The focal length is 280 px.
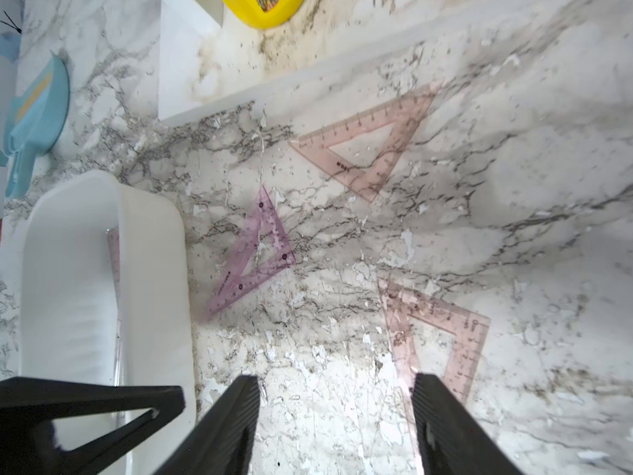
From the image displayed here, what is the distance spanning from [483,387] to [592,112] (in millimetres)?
154

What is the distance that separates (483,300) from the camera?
161mm

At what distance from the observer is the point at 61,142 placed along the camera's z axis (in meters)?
0.400

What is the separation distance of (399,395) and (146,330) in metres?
0.186

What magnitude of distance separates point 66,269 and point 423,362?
1.121ft

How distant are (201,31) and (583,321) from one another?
13.64 inches

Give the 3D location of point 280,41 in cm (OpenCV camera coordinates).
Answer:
(-2.7, -14.5, 22.1)

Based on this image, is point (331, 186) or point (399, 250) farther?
point (331, 186)

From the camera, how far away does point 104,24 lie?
372 millimetres

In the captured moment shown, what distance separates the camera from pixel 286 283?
22.3cm

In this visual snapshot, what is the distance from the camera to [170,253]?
0.251 meters

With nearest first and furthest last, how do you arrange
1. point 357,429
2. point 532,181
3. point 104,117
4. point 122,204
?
point 532,181
point 357,429
point 122,204
point 104,117

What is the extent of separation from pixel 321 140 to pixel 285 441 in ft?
0.710

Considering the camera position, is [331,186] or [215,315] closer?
[331,186]

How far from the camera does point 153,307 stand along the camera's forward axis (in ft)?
0.730

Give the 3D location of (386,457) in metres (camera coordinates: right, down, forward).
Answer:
(0.046, 0.133, 0.180)

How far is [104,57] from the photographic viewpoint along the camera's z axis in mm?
367

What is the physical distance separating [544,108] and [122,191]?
0.290 m

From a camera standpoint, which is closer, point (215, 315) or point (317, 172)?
point (317, 172)

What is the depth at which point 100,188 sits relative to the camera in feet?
0.833

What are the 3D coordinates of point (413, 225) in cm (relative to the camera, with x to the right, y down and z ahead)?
(6.4, -0.7, 18.1)

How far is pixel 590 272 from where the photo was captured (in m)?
0.139

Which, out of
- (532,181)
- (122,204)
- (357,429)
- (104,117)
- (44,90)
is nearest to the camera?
(532,181)
